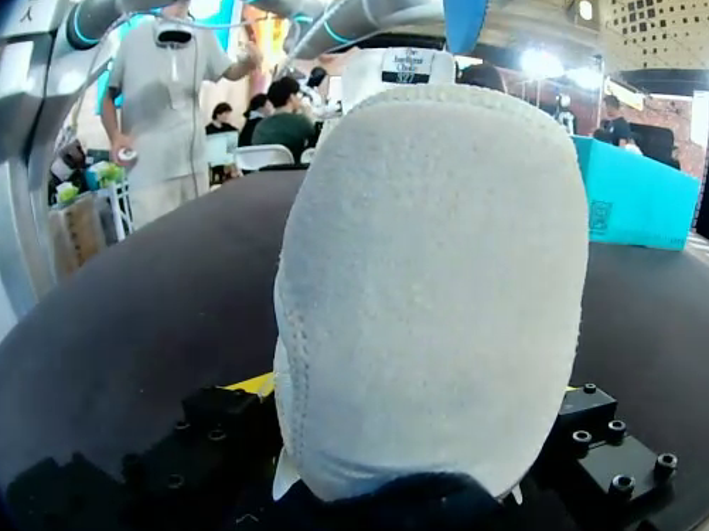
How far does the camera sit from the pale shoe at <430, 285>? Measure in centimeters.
About 5.1 centimeters.

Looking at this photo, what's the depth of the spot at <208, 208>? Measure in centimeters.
About 46.2 centimeters.

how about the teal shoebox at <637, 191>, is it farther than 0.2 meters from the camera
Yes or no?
Yes.

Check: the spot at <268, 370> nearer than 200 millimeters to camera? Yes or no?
Yes.

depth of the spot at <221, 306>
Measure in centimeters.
About 20.5 centimeters.

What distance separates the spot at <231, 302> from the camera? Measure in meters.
About 0.211 meters.

